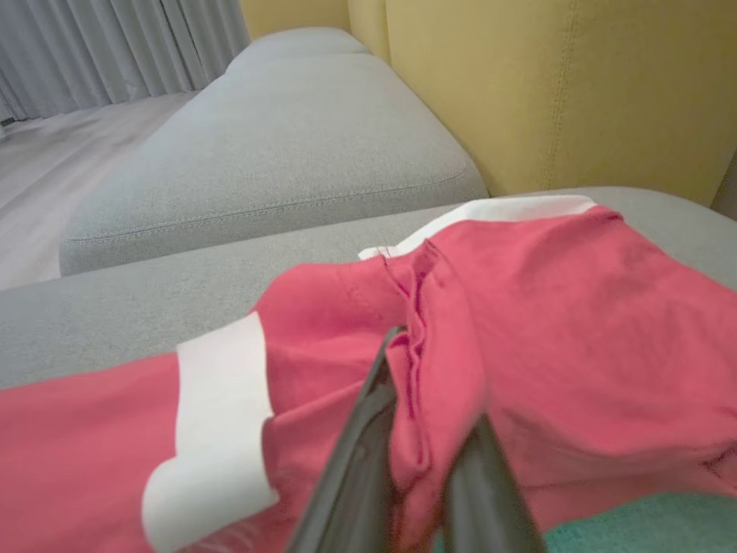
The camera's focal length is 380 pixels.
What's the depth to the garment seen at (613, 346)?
Around 5.2 in.

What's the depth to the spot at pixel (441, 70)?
Around 29.3 in.

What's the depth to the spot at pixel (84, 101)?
Around 124.1 in.

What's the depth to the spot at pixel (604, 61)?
Around 14.7 in.

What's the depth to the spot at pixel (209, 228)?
Around 18.3 in.

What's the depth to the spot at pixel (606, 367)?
Around 4.9 in.

